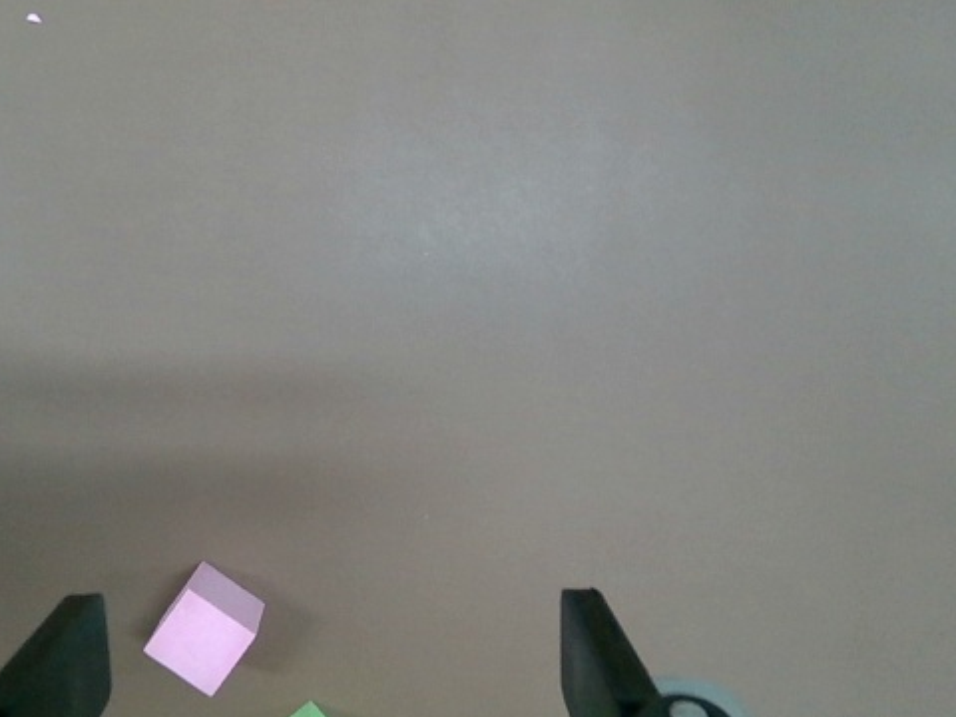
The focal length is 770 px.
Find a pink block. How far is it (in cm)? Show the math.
Pixel: (208, 626)
Edges: (171, 604), (241, 653)
Size in pixels = sqrt((241 - 171)^2 + (653 - 604)^2) = 85 px
Real size: about 6.4 cm
Depth = focal length * real size / size in pixels = 770 * 6.4 / 85 = 58.0 cm
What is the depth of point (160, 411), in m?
0.618
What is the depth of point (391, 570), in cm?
63.2
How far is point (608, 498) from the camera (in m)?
0.633
